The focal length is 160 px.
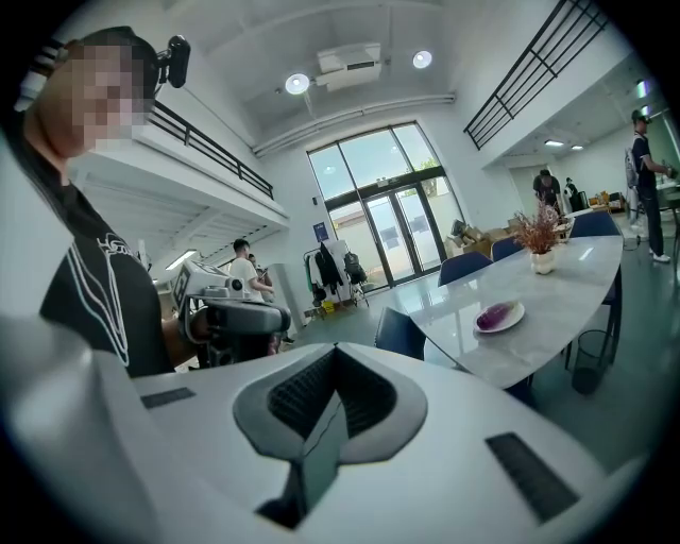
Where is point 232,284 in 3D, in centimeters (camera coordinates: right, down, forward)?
(-15.1, 2.3, 20.5)

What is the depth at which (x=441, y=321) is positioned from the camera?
468 mm

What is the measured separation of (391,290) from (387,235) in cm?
143.9

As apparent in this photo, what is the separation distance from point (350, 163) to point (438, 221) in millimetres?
2909

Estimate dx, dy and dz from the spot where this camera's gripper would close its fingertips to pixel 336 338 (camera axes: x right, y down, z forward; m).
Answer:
(-0.020, 1.021, 2.230)

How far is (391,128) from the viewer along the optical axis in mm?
3755

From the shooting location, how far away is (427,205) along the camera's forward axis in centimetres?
383.0

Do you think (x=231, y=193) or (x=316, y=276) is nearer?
(x=231, y=193)

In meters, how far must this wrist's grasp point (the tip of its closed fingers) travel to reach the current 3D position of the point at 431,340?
0.43

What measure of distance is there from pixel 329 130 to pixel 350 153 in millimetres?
895

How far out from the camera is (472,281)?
667 millimetres

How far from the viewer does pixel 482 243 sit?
2.77 metres

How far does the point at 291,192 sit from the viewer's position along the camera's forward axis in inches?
157.81

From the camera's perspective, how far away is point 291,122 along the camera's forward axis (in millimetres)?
3483

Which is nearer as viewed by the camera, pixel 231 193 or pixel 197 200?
pixel 197 200

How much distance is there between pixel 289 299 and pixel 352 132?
4.94m

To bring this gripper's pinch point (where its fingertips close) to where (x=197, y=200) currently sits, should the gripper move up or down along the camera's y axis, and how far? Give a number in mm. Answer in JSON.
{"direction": "up", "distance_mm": 910}

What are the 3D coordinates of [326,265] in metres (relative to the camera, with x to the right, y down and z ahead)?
(-0.231, -0.065, 3.248)

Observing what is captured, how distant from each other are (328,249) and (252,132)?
3.86 metres

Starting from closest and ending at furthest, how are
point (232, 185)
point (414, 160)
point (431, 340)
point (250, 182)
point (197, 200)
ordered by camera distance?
point (431, 340)
point (197, 200)
point (232, 185)
point (250, 182)
point (414, 160)

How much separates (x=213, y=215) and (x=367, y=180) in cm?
369.7

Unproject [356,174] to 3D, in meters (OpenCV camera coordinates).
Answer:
(0.505, -2.566, 4.022)

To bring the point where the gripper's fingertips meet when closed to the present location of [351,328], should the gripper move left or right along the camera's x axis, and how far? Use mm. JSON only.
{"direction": "right", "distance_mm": 223}

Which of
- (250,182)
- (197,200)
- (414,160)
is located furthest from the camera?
(414,160)

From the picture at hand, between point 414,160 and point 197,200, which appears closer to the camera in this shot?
point 197,200

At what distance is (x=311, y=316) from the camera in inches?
156.14

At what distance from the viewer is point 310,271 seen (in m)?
3.45
